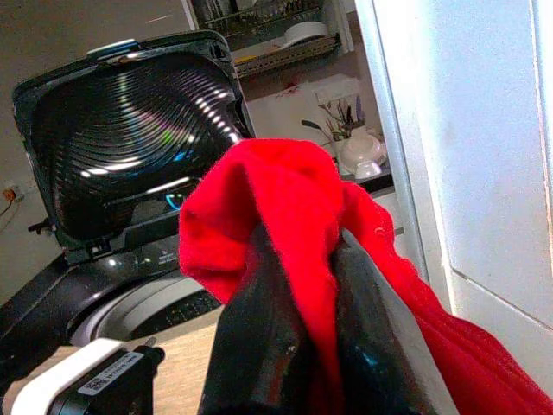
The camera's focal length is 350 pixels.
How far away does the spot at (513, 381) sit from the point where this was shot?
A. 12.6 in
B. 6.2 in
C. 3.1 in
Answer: C. 3.1 in
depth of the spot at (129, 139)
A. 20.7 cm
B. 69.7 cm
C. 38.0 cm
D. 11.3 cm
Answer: B. 69.7 cm
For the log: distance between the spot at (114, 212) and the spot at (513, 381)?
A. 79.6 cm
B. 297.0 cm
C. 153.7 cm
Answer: A. 79.6 cm
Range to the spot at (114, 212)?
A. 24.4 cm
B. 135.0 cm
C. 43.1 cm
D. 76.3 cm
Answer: D. 76.3 cm
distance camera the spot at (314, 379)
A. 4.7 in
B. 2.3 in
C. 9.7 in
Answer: B. 2.3 in
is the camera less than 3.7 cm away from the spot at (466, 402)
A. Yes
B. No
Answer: B. No
